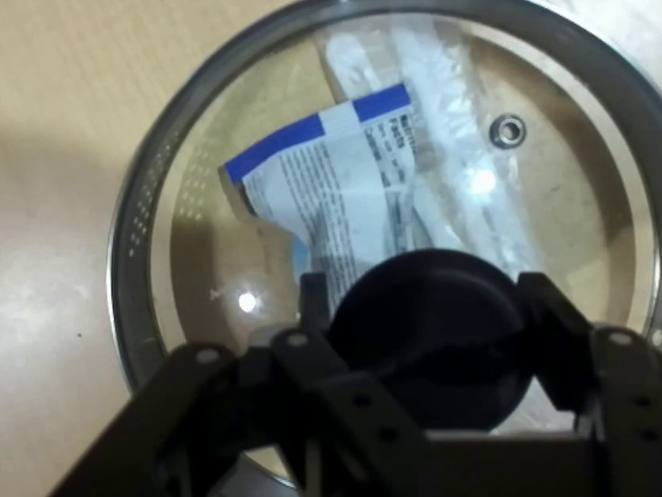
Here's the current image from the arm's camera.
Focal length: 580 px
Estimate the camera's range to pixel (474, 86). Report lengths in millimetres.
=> 220mm
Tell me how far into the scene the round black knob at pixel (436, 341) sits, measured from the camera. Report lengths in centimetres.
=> 14.7cm
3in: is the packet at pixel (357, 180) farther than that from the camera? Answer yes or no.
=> yes
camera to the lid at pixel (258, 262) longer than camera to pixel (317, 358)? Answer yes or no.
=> yes
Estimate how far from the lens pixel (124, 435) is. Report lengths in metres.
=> 0.092m
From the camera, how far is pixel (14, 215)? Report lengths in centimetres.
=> 23.6cm
